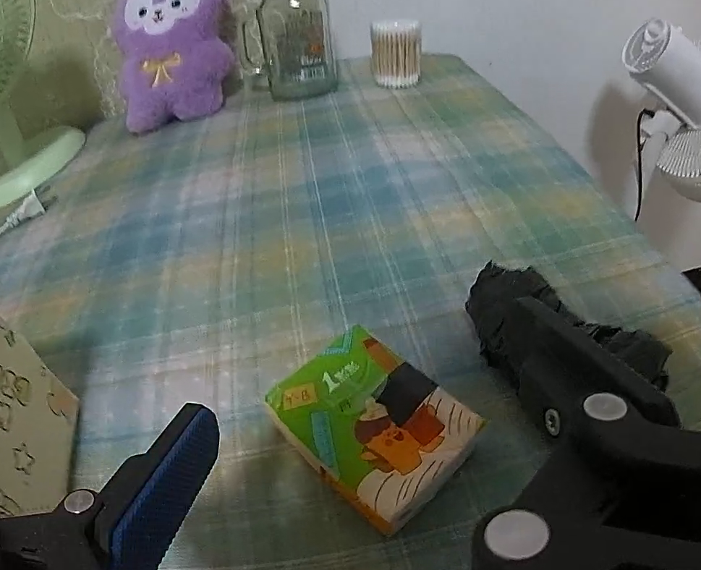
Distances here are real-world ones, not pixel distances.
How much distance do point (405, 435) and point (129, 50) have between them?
0.487 meters

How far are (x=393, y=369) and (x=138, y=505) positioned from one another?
11.8 centimetres

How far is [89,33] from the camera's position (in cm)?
44.4

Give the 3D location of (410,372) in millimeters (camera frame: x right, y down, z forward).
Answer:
(24, 35, 174)

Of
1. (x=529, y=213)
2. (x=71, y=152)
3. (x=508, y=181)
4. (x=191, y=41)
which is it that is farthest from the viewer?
(x=71, y=152)

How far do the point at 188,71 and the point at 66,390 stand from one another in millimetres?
363

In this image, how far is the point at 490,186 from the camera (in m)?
0.301

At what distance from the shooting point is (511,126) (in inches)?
14.45

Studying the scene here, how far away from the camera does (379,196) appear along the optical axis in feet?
0.999

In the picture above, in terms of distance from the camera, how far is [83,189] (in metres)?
0.383

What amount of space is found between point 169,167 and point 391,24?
0.272m

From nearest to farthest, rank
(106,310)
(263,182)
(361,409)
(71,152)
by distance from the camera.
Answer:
(361,409), (106,310), (263,182), (71,152)

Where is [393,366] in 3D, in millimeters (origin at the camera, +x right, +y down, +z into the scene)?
(17, 33, 176)

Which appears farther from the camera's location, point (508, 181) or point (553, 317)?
point (508, 181)

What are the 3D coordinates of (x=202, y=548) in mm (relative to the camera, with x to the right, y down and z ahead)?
(-63, 106, 151)

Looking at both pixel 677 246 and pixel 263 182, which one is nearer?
pixel 263 182

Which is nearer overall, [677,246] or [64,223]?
[64,223]

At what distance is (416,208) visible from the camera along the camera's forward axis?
11.40 inches

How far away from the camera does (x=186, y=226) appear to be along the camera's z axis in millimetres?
308

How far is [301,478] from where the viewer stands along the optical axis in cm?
17.1

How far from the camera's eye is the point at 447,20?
518 mm

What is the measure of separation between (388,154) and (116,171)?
0.898 feet

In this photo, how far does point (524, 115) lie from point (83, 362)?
42.1cm
